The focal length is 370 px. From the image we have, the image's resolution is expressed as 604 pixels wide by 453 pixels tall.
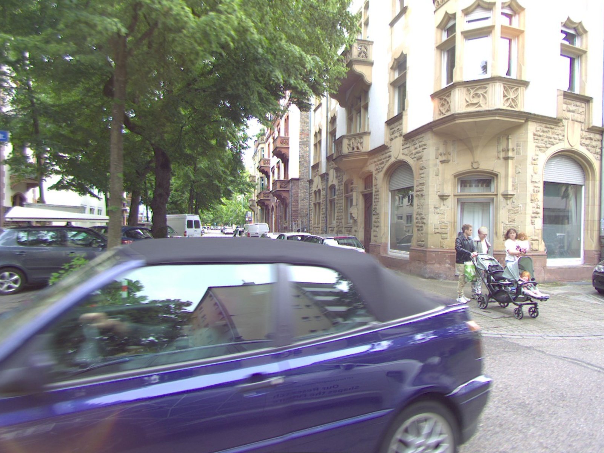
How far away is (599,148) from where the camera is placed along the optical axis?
37.6ft

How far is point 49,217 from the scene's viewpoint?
8.79 meters

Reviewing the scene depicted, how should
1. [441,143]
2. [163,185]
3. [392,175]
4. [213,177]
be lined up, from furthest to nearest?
[213,177], [163,185], [392,175], [441,143]

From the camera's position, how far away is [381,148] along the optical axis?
47.2 feet

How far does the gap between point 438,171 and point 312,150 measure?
14.1m

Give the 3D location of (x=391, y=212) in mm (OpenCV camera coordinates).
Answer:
(3549, -529, 14682)

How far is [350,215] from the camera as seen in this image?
56.5ft

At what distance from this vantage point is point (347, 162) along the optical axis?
54.4ft

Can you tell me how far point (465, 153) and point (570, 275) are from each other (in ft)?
15.6

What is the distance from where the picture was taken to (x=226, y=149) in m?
28.9

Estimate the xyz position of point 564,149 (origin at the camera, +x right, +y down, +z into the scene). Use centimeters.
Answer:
(794, -225, 1114)

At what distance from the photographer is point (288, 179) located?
31.7 meters

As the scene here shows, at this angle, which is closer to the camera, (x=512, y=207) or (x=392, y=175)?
(x=512, y=207)

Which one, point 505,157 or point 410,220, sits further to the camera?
point 410,220

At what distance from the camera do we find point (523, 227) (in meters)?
10.3

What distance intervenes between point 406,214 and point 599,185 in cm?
625

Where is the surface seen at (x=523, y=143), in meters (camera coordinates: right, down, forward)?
(6.16, -2.21, 10.23)

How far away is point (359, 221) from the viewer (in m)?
16.9

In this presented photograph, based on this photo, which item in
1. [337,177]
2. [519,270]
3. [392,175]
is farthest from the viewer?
[337,177]

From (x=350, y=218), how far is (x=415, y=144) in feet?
20.3

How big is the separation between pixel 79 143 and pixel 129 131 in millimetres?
4545

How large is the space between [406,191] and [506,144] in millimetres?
5096

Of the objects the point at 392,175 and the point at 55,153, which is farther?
the point at 392,175
